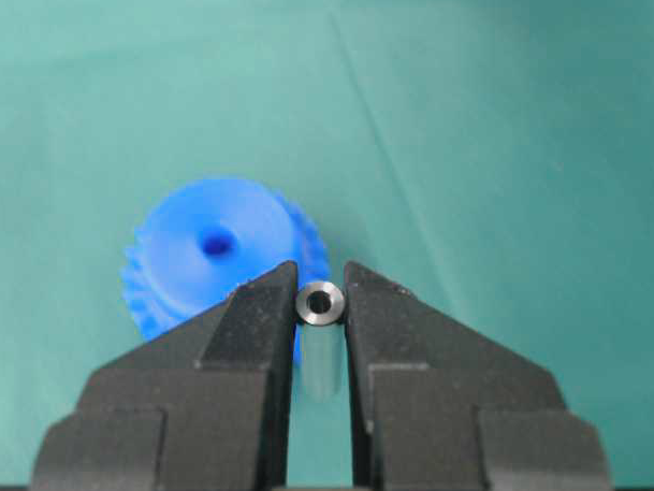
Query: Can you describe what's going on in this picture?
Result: A dark robot gripper has a small shaft with a pale, ring-shaped end between its fingers. Beyond it is a bright blue toothed gear with a round hole in its raised center. The rest of the view is a plain green background.
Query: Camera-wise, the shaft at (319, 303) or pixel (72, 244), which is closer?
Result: the shaft at (319, 303)
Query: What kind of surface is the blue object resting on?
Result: It is resting on a plain green surface that looks like cloth with a few creases.
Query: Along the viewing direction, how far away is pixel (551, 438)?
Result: 8.1 centimetres
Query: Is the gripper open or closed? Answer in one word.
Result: Closed
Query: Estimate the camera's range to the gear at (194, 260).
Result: 25.4 centimetres
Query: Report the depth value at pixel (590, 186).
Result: 32.2 centimetres
